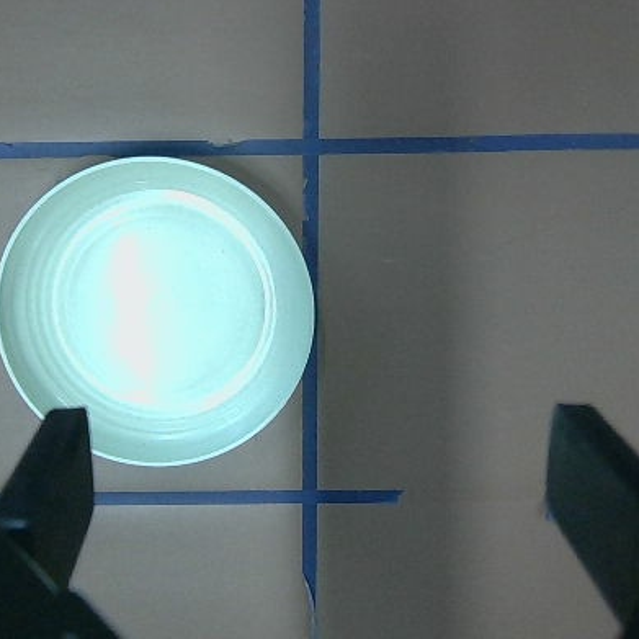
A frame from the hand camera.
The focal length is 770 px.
How far do I shift left or right to line up with the plate at (154, 304)?
A: left by 8.8 cm B: right by 8.8 cm
A
Along the approach direction, how far is the plate at (154, 304) past the fingertips?
A: 22.3 cm B: 32.2 cm
B
